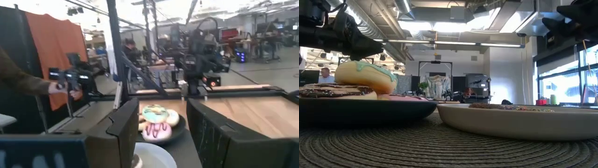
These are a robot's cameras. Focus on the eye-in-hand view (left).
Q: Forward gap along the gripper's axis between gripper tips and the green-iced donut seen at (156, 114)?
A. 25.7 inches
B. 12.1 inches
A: B. 12.1 inches
